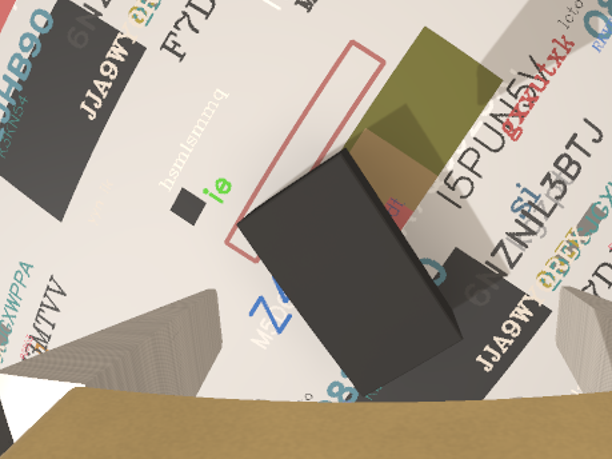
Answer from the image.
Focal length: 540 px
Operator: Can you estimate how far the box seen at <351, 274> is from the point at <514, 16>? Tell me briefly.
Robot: About 0.146 metres, straight-line.
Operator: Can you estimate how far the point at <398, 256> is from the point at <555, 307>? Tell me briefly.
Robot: About 0.103 metres, straight-line.
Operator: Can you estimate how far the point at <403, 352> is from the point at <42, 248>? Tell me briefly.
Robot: About 0.211 metres, straight-line.
